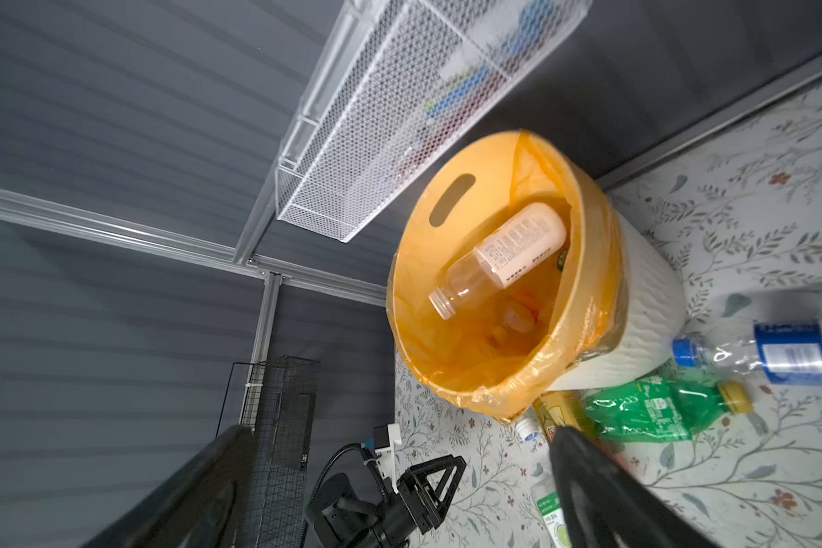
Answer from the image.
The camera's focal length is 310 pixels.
**From the jaws, how far left or right is the green bottle at (651,409) (metres)? Tell me briefly.**
0.303 metres right, more or less.

**How far must the end effector move forward until its tips are level with the green bottle at (651,409) (metres)? Tell me briefly.**
About 0.194 metres along the axis.

